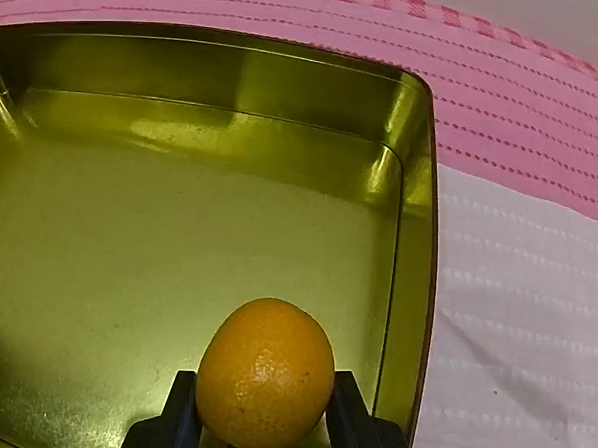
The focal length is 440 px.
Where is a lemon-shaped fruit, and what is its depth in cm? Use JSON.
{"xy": [264, 384], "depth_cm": 9.9}
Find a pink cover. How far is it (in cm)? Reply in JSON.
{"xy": [529, 117], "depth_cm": 22.0}
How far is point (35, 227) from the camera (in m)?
0.178
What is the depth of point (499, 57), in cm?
24.1
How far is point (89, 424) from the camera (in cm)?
14.3
